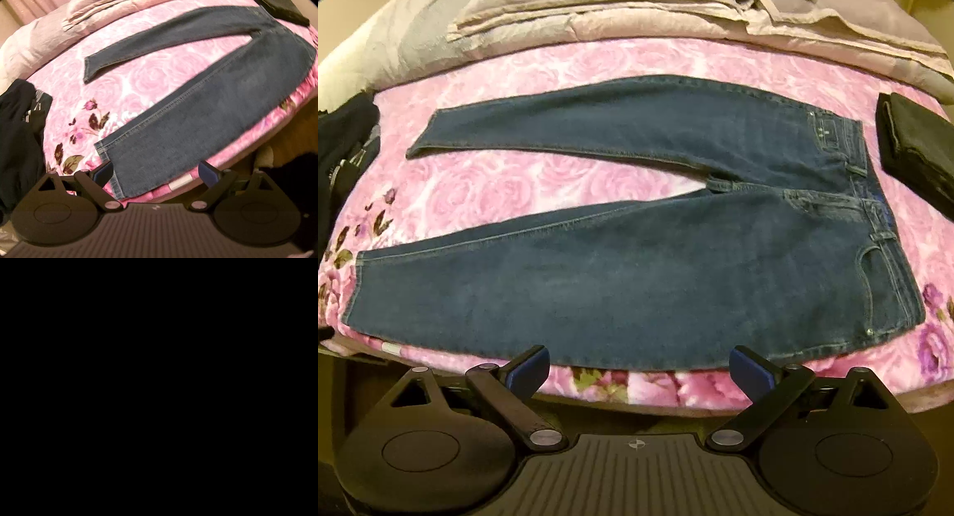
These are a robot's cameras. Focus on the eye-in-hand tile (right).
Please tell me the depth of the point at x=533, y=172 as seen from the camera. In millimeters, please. Approximately 449 mm.
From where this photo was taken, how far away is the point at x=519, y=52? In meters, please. 0.615 m from the camera.
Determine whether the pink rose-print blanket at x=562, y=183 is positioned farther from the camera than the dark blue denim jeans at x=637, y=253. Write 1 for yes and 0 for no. 1
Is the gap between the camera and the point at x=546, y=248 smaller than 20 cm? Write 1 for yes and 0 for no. 0
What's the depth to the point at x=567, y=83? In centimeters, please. Depth: 54.3 cm.
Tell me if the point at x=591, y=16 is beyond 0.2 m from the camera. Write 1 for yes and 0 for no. 1
